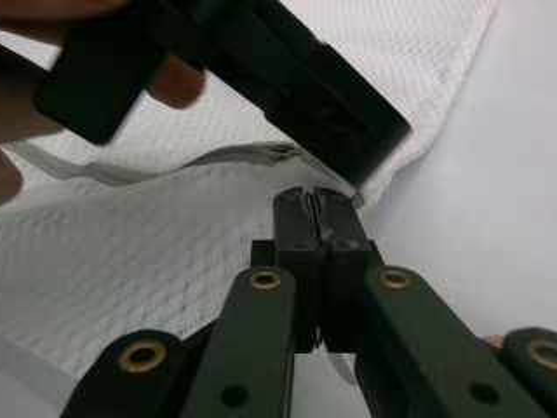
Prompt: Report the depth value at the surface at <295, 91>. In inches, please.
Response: approx. 3.7 inches

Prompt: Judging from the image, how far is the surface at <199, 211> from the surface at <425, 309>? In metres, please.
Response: approx. 0.125 metres

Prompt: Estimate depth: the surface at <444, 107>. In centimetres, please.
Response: approx. 21.7 centimetres

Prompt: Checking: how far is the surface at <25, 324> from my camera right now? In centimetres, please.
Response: approx. 15.4 centimetres

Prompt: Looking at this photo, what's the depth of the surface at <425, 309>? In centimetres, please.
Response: approx. 6.3 centimetres

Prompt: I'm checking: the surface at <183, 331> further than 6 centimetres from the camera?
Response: yep

